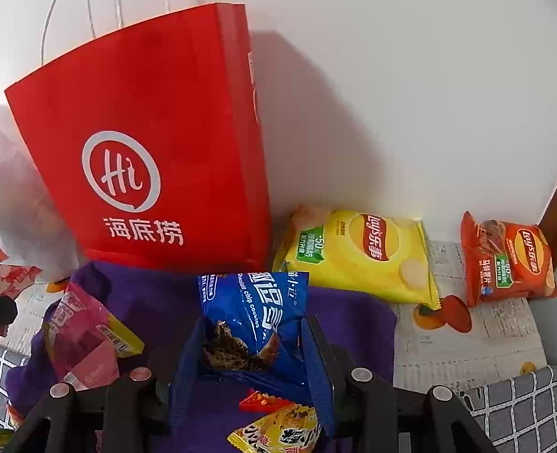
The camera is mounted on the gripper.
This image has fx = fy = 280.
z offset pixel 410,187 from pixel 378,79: 7.6 cm
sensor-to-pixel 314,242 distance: 28.7 cm
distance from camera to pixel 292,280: 12.2 cm
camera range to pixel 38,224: 25.3 cm
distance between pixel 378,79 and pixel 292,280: 22.9 cm
